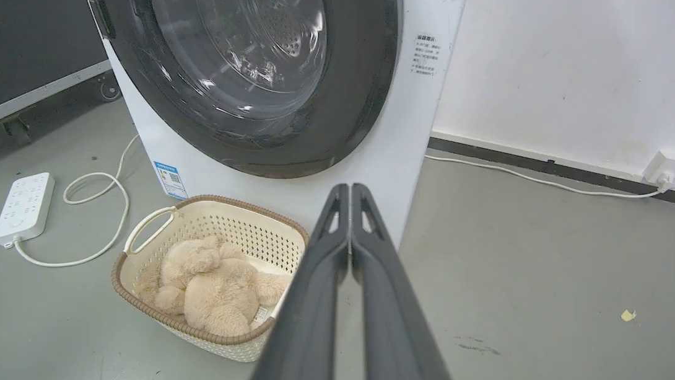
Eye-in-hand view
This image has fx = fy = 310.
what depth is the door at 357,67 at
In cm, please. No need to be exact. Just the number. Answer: 37
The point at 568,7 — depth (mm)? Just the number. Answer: 676
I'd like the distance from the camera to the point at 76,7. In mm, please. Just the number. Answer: 973
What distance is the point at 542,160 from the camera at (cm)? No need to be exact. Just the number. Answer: 93
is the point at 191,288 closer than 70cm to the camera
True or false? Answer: true
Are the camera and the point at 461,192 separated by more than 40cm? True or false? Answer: true
